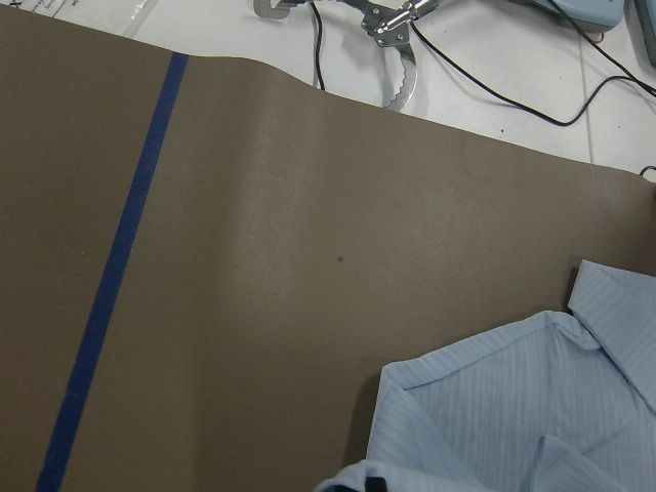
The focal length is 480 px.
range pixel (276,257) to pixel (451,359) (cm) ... 12
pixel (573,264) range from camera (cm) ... 33
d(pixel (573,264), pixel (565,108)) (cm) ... 28
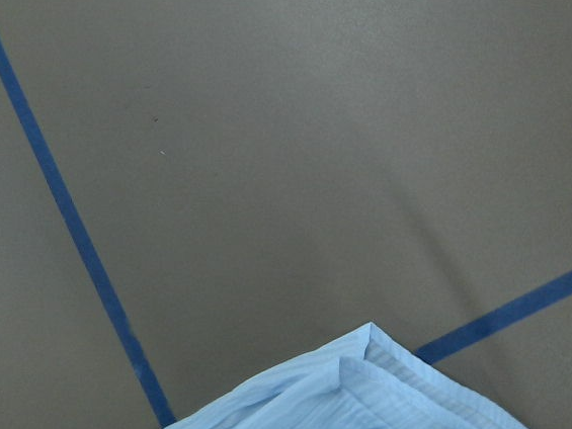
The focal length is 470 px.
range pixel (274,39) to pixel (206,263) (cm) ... 13
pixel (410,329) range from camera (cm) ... 24
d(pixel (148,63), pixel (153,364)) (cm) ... 17
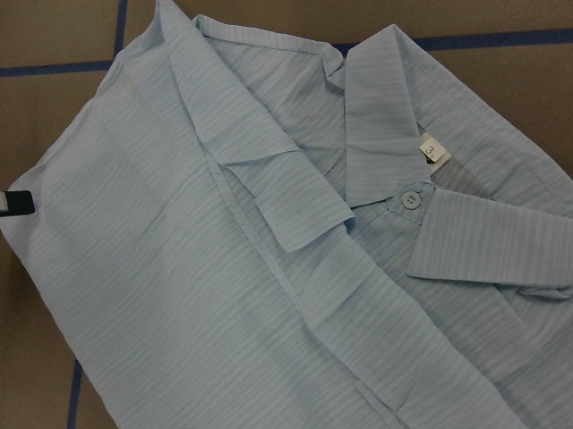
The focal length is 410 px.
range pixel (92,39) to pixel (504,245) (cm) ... 40
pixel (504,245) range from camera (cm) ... 27
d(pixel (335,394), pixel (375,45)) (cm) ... 26
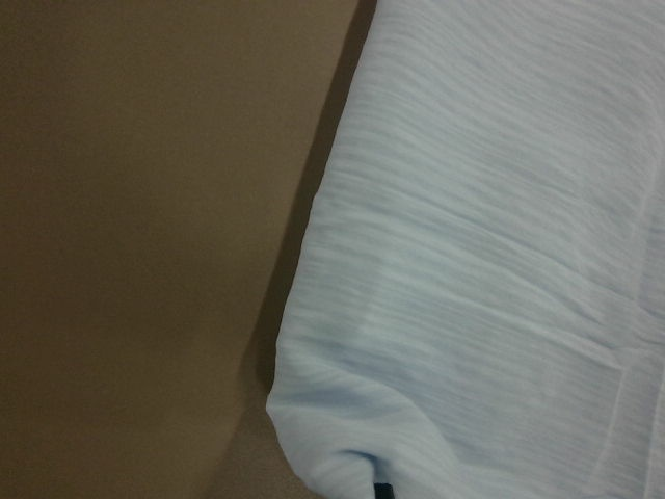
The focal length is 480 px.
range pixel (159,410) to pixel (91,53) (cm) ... 12
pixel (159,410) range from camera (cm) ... 17
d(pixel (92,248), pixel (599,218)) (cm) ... 21
